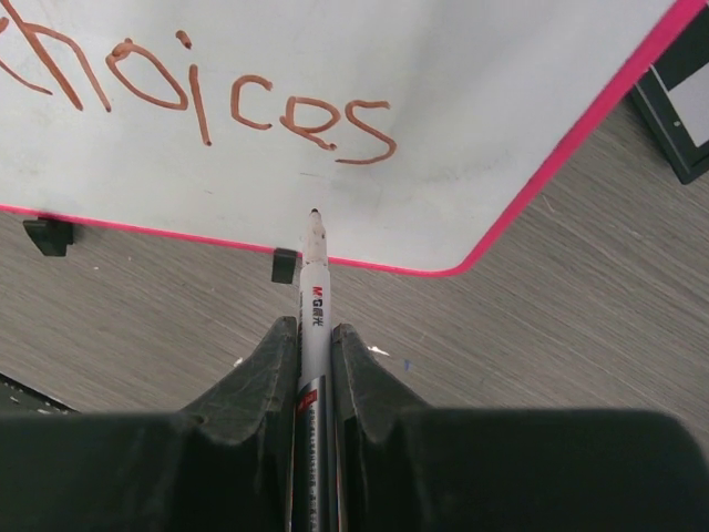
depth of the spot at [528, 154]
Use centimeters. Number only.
18.4
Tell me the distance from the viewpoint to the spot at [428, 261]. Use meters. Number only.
0.273
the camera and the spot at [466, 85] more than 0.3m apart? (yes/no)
no
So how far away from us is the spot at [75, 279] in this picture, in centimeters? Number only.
30.2
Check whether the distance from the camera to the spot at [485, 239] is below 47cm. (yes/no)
yes
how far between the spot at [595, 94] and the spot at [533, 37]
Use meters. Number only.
0.033
